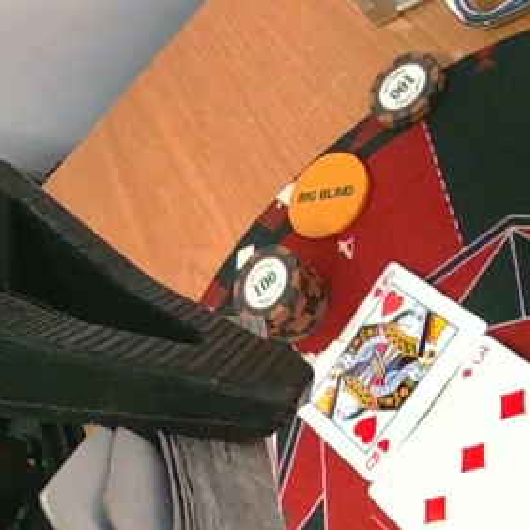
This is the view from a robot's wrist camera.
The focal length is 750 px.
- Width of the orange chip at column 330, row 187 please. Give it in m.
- About 0.049 meters across.
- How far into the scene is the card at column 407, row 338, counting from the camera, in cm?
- 33.4 centimeters or so.
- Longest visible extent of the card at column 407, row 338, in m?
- Around 0.083 meters, longest side.
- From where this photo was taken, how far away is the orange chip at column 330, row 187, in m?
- It's roughly 0.392 meters from the lens.
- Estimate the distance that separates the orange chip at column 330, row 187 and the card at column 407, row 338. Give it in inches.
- Best guess: 3.9 inches.
